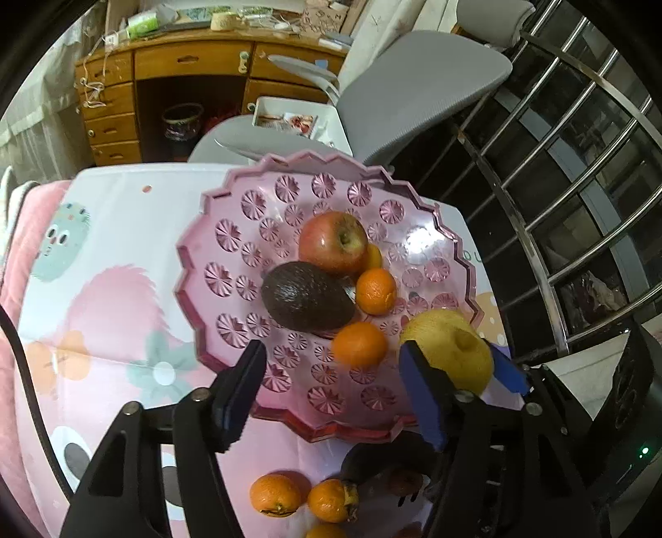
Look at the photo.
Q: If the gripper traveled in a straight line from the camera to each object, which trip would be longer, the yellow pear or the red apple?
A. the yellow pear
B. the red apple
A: B
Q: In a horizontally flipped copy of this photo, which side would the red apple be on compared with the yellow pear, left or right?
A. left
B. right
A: B
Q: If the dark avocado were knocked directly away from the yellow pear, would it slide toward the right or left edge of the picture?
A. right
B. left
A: B
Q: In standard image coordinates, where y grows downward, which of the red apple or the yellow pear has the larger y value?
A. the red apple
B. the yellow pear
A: B
